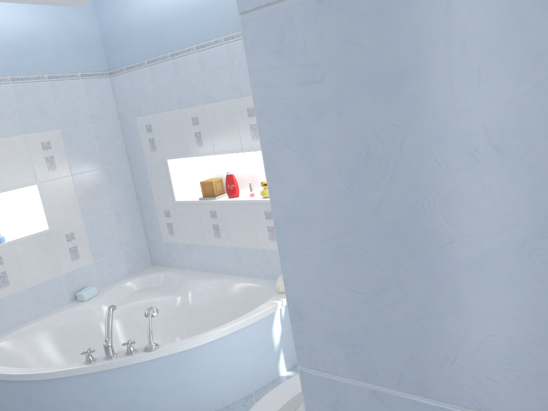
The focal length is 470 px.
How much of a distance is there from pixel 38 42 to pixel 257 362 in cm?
258

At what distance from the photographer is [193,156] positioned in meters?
3.35

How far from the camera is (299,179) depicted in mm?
411

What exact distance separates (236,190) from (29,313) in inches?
63.8

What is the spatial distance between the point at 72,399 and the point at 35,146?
1696mm

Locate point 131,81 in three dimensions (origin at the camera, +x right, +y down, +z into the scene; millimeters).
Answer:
(-1060, -924, 3540)

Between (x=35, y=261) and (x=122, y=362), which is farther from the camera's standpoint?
(x=35, y=261)

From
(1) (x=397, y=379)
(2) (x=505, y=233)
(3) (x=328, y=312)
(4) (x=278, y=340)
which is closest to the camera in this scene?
(2) (x=505, y=233)

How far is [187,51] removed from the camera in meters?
3.13

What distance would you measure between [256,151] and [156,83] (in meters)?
0.89

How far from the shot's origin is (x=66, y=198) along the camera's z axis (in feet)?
11.2

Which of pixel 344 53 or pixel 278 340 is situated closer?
pixel 344 53

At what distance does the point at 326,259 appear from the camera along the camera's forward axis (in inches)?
16.4

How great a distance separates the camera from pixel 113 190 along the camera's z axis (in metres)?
3.70

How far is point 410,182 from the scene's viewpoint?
1.15 ft

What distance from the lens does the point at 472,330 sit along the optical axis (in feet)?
1.16

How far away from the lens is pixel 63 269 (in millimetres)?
3383

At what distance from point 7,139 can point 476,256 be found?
3.36 meters

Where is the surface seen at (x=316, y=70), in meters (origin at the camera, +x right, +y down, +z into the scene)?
(0.03, -0.11, 0.37)

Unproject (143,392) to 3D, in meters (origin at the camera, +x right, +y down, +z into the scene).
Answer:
(-0.69, 0.99, 2.51)

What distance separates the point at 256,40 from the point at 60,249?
3356mm

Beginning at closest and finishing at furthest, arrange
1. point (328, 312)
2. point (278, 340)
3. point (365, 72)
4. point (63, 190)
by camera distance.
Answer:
point (365, 72)
point (328, 312)
point (278, 340)
point (63, 190)

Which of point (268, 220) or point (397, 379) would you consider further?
point (268, 220)
